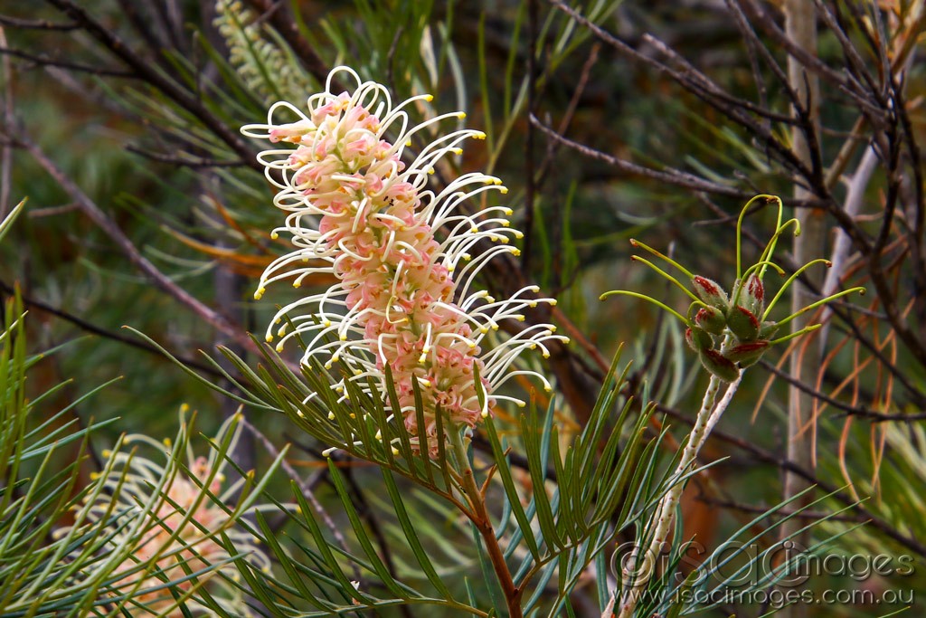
<question>The dry brown stick near column 132, row 249 — how wide is it in reality?</question>
<answer>0.8 centimeters or so.</answer>
<question>What's the grasp width for the pink and cream flower spike near column 392, row 253?</question>
<answer>Probably around 9.6 centimeters.</answer>
<question>From where the camera stands, is the pink and cream flower spike near column 392, row 253 or the dry brown stick near column 132, row 249 closer?</question>
<answer>It looks like the pink and cream flower spike is nearer.</answer>
